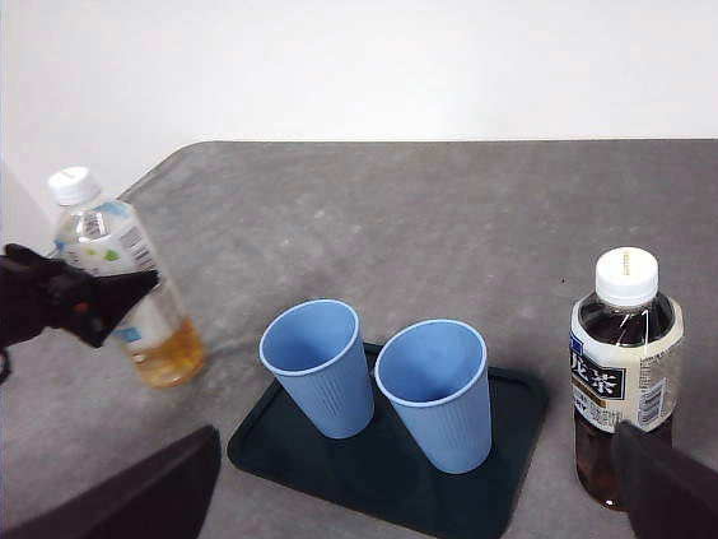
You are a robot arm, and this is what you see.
(1) I'm aiming for the white cap at x=628, y=268: left or right from here?
Solution: Right.
(2) Tell me the horizontal and vertical moves to align the end effector with the tray at x=376, y=472. (Unit: cm) Say it as you would aloud.
Solution: Three centimetres to the left and twenty-three centimetres down.
(3) Sideways distance, fingertips to the bottle at x=625, y=325 (cm)? Say it as you would aloud.
Solution: Eleven centimetres to the right.
(4) How much more forward travel do the fingers need to be level with the white cap at x=628, y=268 (cm)? Say it as you would aloud.
Solution: Eighteen centimetres.
(5) Measured only along the gripper's pointing direction, how far away from the fingertips is the tray at x=376, y=472 (cm)? Say it as you would aloud.
Solution: Twenty-nine centimetres.
(6) Find the distance between the bottle at x=625, y=325 and the camera. (Unit: cm) Say it as you would aloud.
Solution: Thirty-one centimetres.
